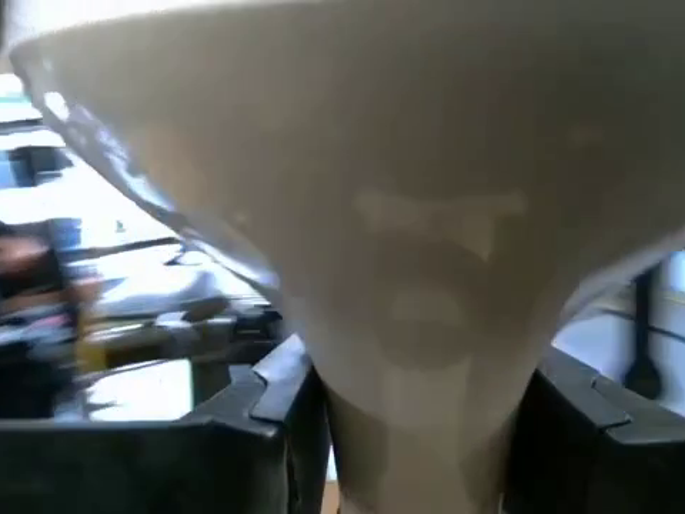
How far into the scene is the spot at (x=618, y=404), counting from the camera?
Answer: 6.3 centimetres
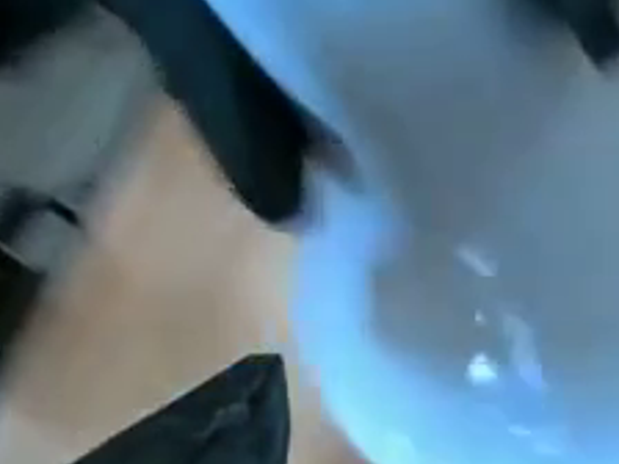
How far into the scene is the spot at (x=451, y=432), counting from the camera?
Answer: 11.9 centimetres
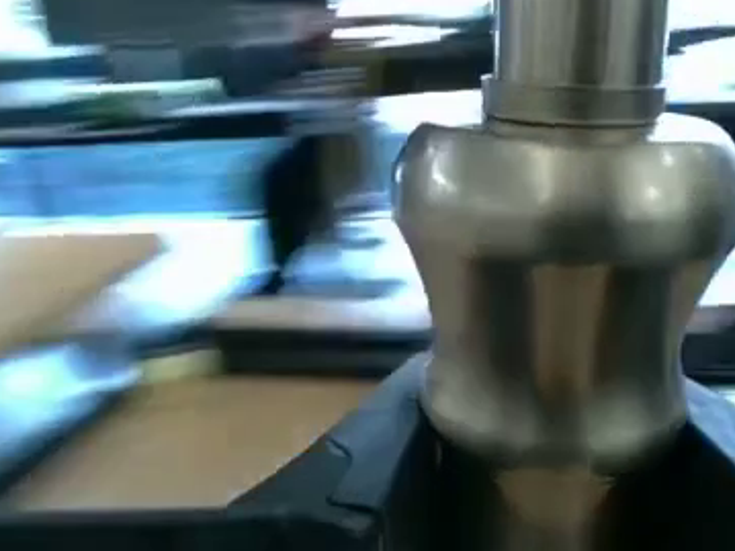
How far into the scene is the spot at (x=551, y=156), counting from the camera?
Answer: 6.8 centimetres
